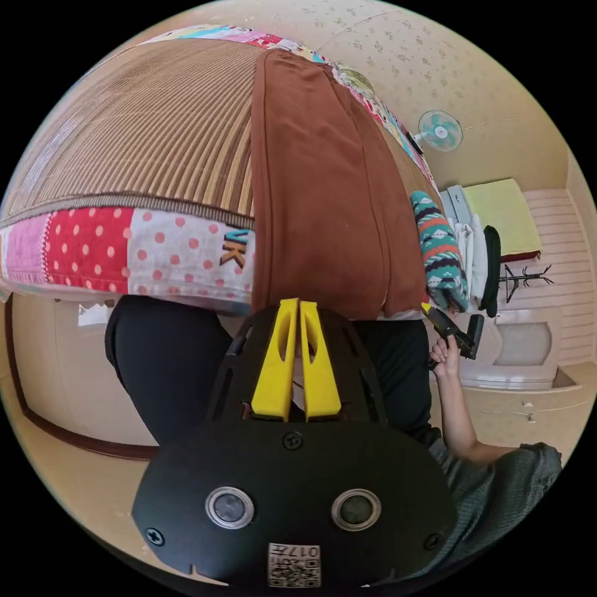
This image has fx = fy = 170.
**Question:** How far does the spot at pixel (234, 306) lie from the point of view of this shot?
**Answer:** 8.3 inches

**Question:** Between the spot at pixel (288, 185) and the brown pants near (323, 186), what's closest to the camera? Not visible? Then just say "unknown".
**Answer:** The spot at pixel (288, 185)

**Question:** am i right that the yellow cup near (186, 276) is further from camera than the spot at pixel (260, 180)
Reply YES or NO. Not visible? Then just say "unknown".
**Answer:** unknown

